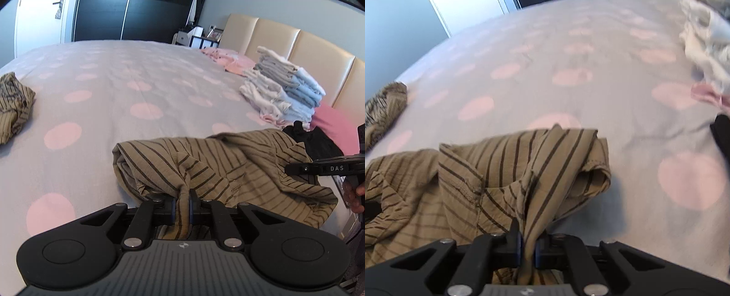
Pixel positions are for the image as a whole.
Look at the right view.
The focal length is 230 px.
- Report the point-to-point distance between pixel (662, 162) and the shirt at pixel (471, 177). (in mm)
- Looks like 179 millimeters.
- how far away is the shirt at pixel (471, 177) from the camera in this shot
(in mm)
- Approximately 157 millimeters.
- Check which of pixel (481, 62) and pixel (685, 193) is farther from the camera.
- That would be pixel (481, 62).
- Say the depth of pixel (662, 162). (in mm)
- It's roughly 214 millimeters from the lens.
